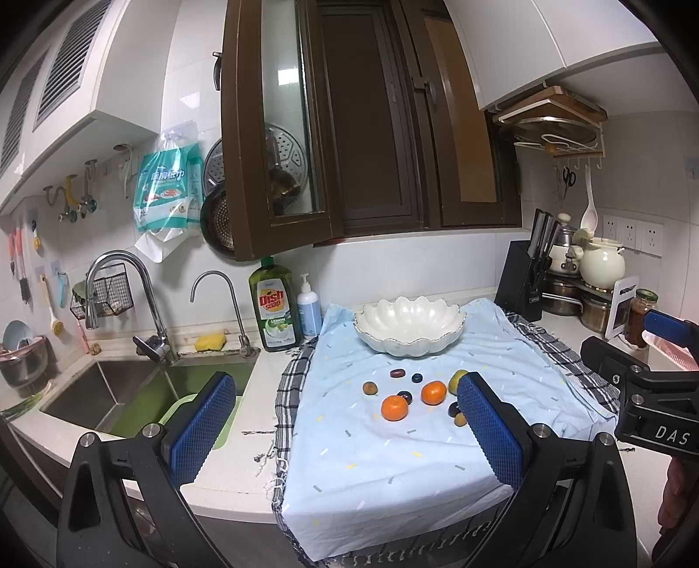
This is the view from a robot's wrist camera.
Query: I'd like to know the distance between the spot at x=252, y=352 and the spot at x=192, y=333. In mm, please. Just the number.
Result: 254
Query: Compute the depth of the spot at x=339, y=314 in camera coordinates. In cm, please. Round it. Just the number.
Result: 78
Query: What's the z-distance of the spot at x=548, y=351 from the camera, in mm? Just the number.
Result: 509
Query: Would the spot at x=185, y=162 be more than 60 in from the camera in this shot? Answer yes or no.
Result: No
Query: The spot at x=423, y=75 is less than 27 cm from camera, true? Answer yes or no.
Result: No
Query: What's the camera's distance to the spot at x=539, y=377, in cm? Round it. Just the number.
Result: 43
